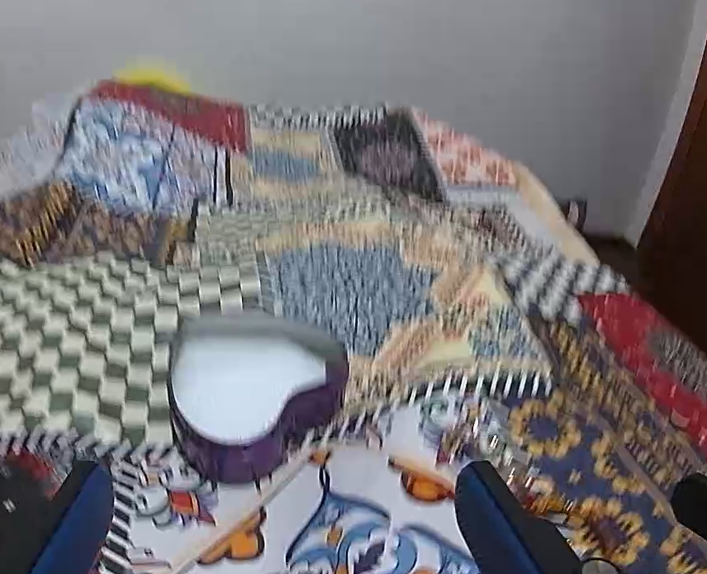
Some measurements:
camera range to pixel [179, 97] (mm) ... 743
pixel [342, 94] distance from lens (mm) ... 1471
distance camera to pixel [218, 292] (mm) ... 344
